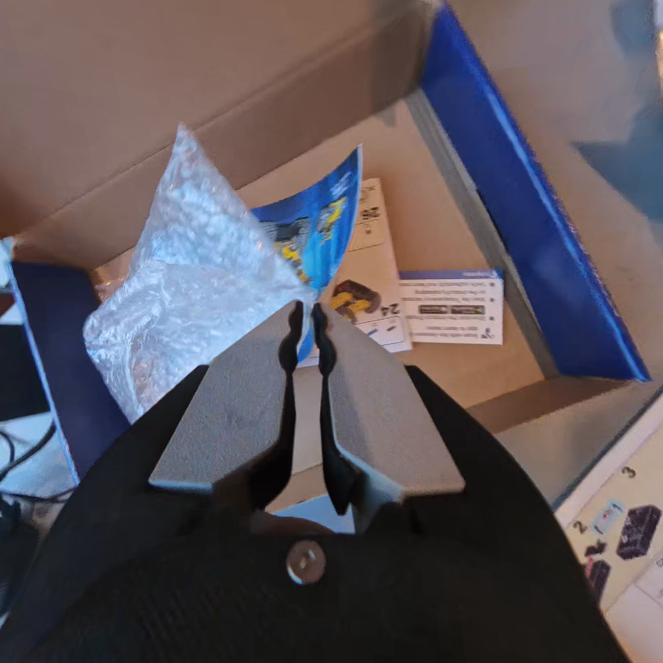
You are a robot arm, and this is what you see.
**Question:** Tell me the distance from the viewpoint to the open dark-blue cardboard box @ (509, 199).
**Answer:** 0.201 m

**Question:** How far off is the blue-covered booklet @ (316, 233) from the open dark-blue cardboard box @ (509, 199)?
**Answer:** 0.122 m

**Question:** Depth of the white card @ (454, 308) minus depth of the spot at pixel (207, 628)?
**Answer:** 0.190 m

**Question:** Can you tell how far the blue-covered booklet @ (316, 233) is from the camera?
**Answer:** 0.162 m

